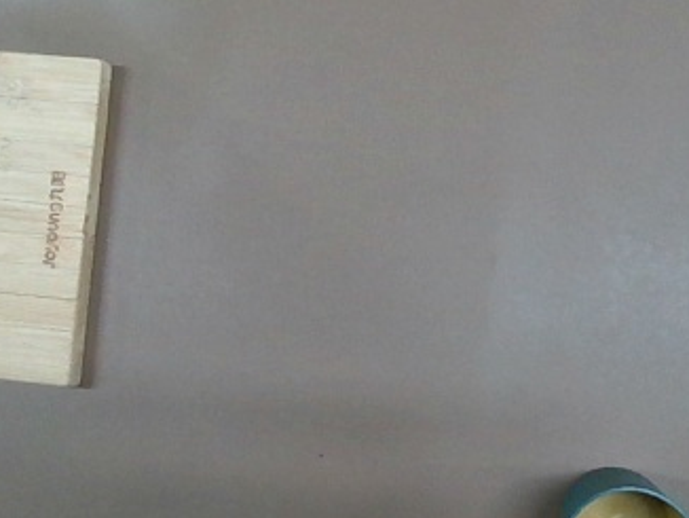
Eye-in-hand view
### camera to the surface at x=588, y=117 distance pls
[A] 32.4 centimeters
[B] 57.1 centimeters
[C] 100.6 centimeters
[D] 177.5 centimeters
B

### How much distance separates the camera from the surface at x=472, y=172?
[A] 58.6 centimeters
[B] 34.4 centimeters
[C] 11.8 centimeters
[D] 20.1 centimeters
A

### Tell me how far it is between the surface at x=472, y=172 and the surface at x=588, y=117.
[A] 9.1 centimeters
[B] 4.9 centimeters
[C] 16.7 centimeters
A

